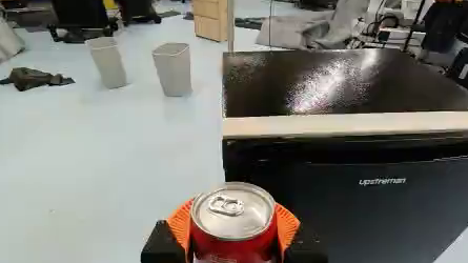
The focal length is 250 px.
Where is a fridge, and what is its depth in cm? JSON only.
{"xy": [397, 210], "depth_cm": 43.2}
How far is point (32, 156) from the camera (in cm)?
161.6
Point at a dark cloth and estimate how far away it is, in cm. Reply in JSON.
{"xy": [36, 78], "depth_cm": 240.8}
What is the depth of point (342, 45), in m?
3.030
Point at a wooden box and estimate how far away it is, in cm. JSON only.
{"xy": [210, 14], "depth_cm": 332.6}
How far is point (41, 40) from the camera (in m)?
3.727
